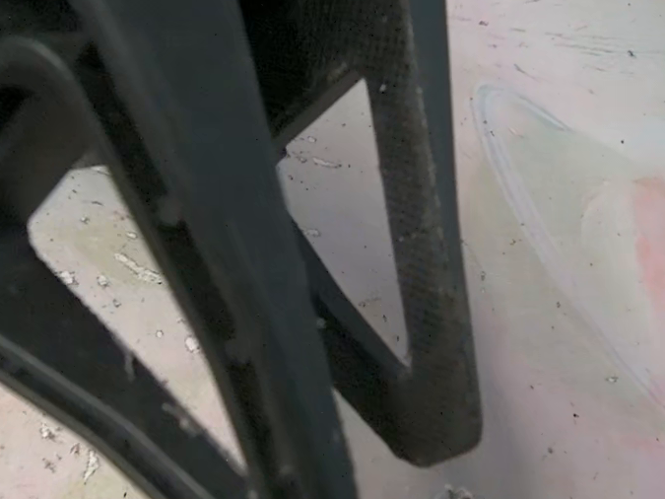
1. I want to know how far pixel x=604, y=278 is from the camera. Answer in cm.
40.2 centimeters.
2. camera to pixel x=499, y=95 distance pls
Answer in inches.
17.8 inches.
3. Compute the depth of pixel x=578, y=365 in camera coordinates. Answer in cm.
36.5 centimeters.
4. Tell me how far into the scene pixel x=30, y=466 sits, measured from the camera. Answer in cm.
25.6 centimeters.
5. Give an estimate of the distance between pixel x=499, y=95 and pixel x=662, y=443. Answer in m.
0.225 meters.
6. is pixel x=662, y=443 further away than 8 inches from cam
Yes.
